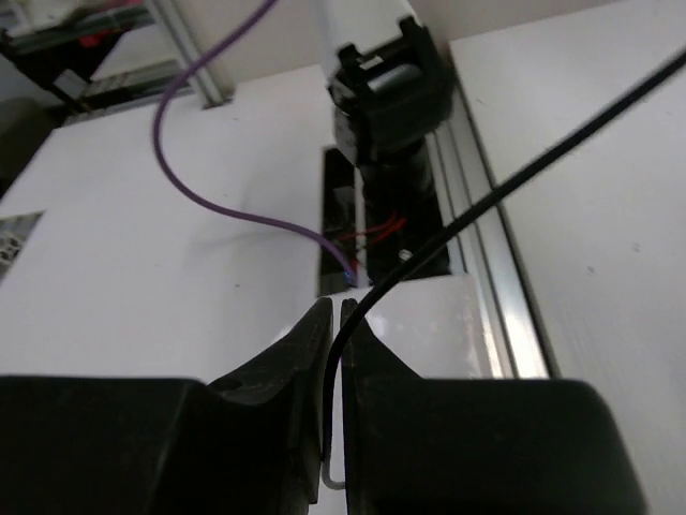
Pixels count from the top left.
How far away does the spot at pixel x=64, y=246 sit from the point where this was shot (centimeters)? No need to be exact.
49 centimeters.
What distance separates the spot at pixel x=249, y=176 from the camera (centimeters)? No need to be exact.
48 centimeters.
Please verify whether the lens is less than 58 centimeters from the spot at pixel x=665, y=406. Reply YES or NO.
YES.
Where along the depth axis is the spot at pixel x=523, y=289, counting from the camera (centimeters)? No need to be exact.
32 centimeters.
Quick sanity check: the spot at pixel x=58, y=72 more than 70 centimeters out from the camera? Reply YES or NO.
YES.
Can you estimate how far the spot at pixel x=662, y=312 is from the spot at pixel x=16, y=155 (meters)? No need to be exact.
2.06 meters.
